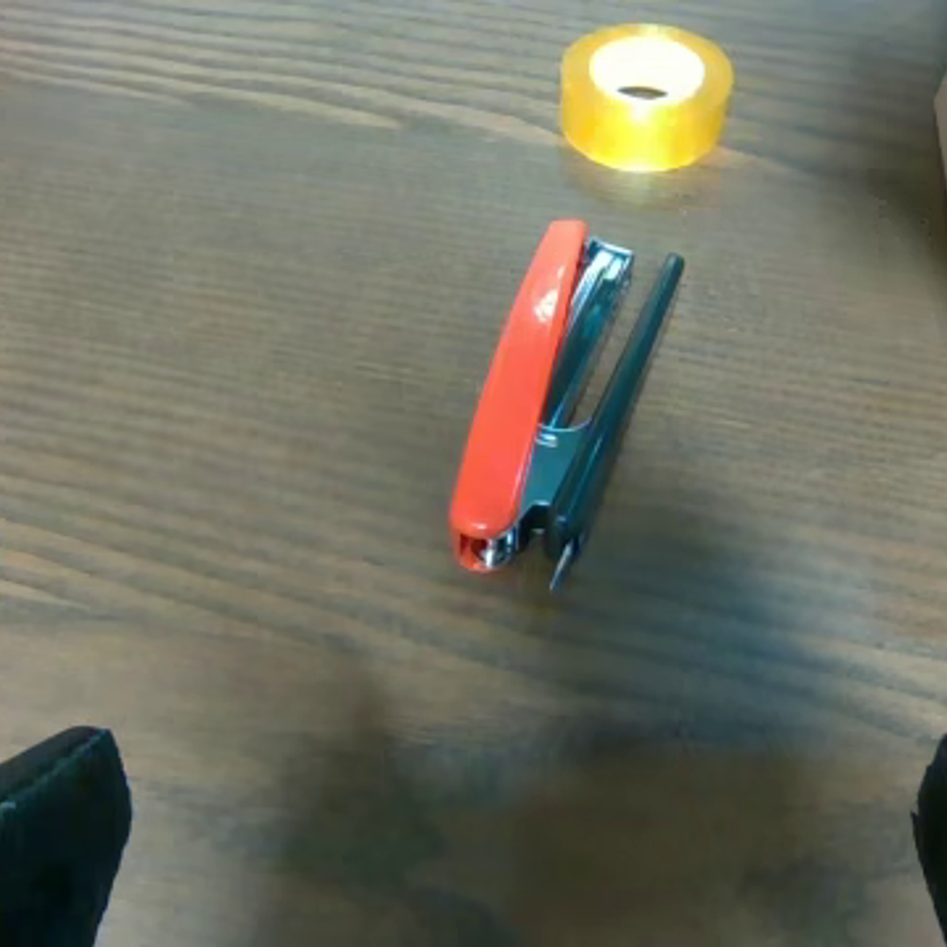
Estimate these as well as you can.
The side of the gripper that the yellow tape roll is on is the right.
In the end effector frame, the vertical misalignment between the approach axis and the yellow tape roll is 67 mm up.
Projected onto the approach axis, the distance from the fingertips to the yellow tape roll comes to 240 mm.
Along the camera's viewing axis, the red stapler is 197 mm out.
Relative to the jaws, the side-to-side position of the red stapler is 5 mm to the right.
